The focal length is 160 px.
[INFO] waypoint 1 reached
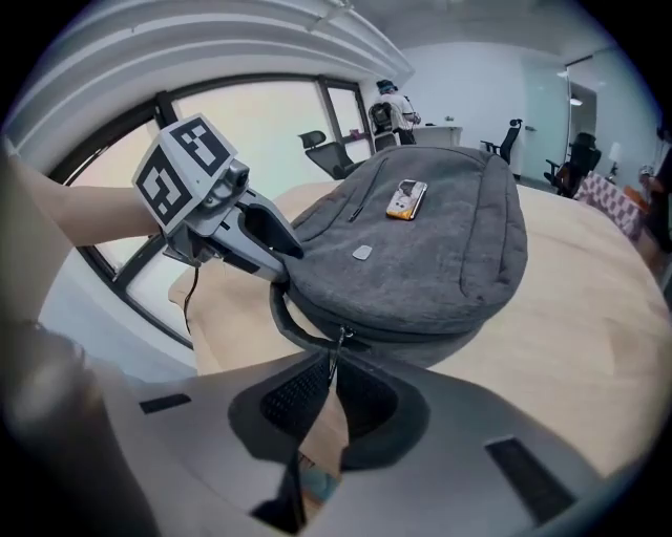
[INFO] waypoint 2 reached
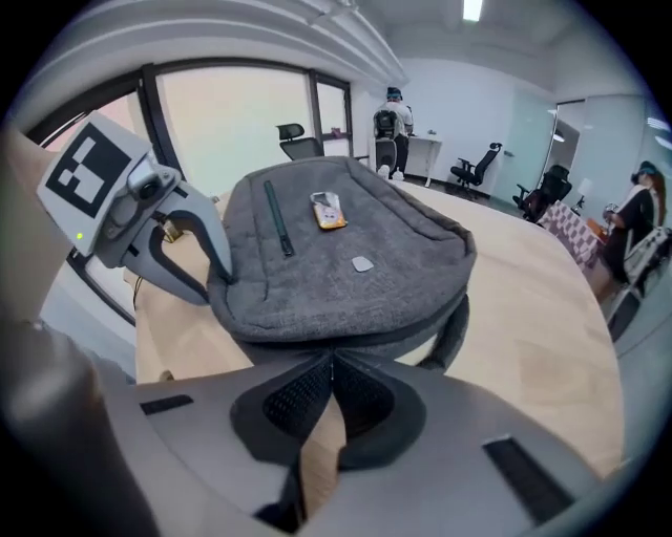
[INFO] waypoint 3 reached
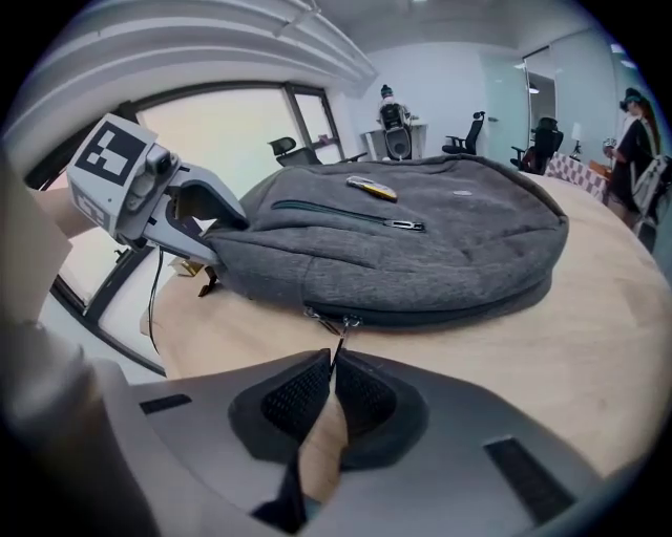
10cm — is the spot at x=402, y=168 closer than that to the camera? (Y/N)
N

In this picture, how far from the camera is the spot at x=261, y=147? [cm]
The picture puts the spot at x=261, y=147 at a depth of 114cm.

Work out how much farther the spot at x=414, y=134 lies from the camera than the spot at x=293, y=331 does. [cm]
The depth of the spot at x=414, y=134 exceeds that of the spot at x=293, y=331 by 202cm.

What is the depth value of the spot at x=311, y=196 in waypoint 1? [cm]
Looking through the camera, the spot at x=311, y=196 in waypoint 1 is about 56cm away.

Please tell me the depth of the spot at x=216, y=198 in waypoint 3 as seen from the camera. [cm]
The estimated depth of the spot at x=216, y=198 in waypoint 3 from the camera is 15cm.

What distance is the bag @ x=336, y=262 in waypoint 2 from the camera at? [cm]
The z-distance from the camera to the bag @ x=336, y=262 in waypoint 2 is 17cm.

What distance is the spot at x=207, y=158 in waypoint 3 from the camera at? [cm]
The spot at x=207, y=158 in waypoint 3 appears at a camera distance of 80cm.

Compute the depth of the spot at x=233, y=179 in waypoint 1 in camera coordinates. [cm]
The estimated depth of the spot at x=233, y=179 in waypoint 1 from the camera is 13cm.

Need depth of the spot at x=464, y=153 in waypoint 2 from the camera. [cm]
The distance from the camera to the spot at x=464, y=153 in waypoint 2 comes out to 193cm.

